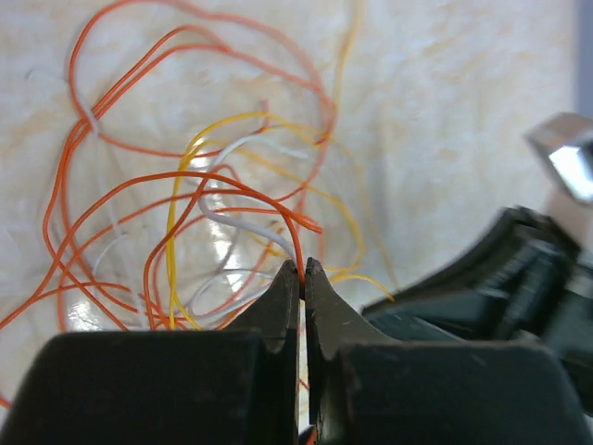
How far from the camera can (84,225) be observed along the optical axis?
0.592 feet

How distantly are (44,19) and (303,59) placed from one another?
14.4 centimetres

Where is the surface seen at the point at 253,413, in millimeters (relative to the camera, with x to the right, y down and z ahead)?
(-5, 20, 38)

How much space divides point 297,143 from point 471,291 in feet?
0.470

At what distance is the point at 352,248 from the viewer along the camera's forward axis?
289mm

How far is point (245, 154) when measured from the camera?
0.226 m

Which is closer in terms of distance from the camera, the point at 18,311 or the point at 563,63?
the point at 18,311

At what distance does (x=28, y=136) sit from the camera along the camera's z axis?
0.163m

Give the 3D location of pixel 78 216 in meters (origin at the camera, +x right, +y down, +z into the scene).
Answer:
(-0.111, -0.003, 0.178)

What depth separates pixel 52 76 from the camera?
6.54 inches

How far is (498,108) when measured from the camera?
1.278 feet

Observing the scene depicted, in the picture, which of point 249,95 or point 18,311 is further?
point 249,95

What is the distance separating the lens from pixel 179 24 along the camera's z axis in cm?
19.5

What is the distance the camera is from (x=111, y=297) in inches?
7.53

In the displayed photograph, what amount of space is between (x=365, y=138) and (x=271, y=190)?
9.4 cm

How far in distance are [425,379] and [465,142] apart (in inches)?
14.86

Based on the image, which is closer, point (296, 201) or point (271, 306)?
point (271, 306)
